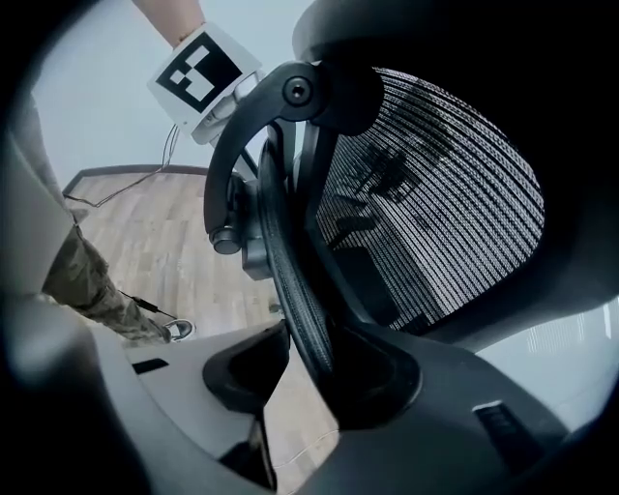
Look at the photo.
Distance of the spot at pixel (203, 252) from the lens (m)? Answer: 0.886
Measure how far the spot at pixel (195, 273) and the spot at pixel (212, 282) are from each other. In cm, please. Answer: 13.0
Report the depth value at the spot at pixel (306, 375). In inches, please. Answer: 27.8
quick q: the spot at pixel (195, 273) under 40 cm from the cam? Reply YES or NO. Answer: NO.
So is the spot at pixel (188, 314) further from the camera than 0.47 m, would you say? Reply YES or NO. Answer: YES.
